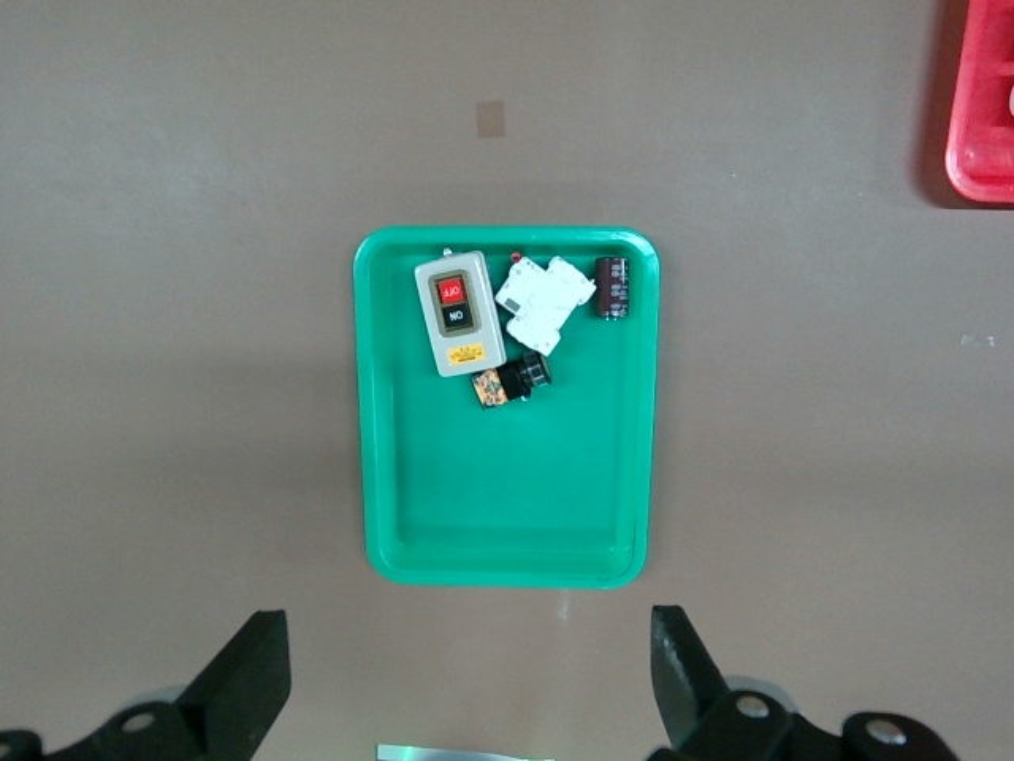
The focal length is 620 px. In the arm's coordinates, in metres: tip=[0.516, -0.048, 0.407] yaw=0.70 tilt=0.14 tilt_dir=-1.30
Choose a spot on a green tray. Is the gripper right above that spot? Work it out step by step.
Green tray: pixel (518, 492)
Where the gripper would land: (525, 363)
Gap right in the picture ~ -0.010 m
Gap up in the picture ~ -0.129 m
Picture right, in the arm's axes = (cos(yaw), sin(yaw)) = (cos(0.70), sin(0.70)) = (0.765, 0.644)
Picture up, in the arm's axes = (-sin(yaw), cos(yaw)) = (-0.644, 0.765)
Move = gap right * picture right + gap up * picture up = -0.010 * (0.765, 0.644) + (-0.129) * (-0.644, 0.765) = (0.075, -0.105) m
Goal = tip + move = (0.516, -0.048) + (0.075, -0.105) = (0.591, -0.153) m
Length of the move = sqrt(0.075**2 + (-0.105)**2) = 0.129 m
Lined up (within 0.02 m)? 0.129 >= 0.02, so no
